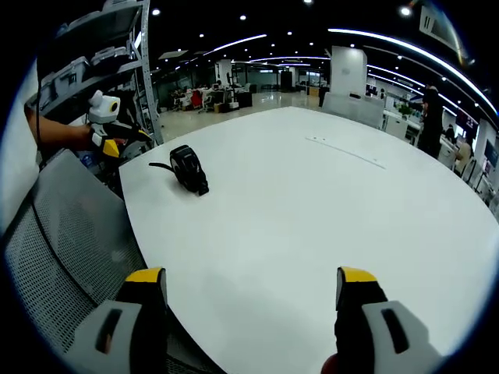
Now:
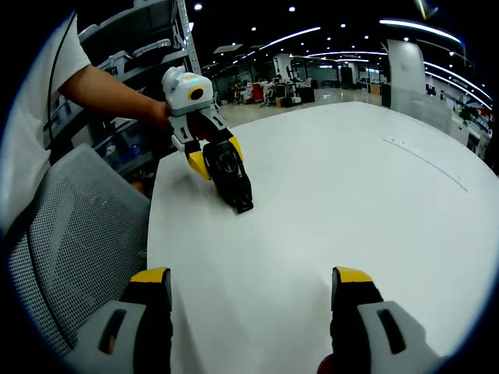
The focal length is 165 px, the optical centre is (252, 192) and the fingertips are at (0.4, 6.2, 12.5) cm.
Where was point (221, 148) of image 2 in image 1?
[184, 152]
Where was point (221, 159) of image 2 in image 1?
[186, 161]
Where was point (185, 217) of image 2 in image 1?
[158, 212]
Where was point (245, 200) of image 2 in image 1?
[203, 186]
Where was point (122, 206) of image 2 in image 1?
[103, 205]
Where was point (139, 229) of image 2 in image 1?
[121, 224]
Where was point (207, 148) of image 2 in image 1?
[173, 152]
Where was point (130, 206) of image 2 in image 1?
[109, 205]
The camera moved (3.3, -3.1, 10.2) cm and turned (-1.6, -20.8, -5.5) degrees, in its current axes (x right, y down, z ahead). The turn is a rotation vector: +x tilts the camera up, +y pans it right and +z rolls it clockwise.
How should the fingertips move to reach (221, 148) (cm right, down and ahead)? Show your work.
Match in image 1: (184, 152)
Lens distortion: too large to triangulate
Estimated depth ≈ 22.2 cm
Right of the camera ≈ -4.3 cm
Down from the camera ≈ -6.2 cm
From the fingertips = (right, down, depth) - fingertips = (-4.3, -6.2, 22.2) - (0.4, 6.2, 12.5) = (-4.7, -12.4, 9.7) cm
Is that point where the fingertips would close? no
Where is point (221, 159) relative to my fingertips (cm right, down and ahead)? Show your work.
Match in image 1: (186, 161)
Lens distortion: too large to triangulate
Estimated depth ≈ 21.8 cm
Right of the camera ≈ -4.2 cm
Down from the camera ≈ -4.5 cm
From the fingertips = (right, down, depth) - fingertips = (-4.2, -4.5, 21.8) - (0.4, 6.2, 12.5) = (-4.6, -10.7, 9.3) cm
Is that point where the fingertips would close? no
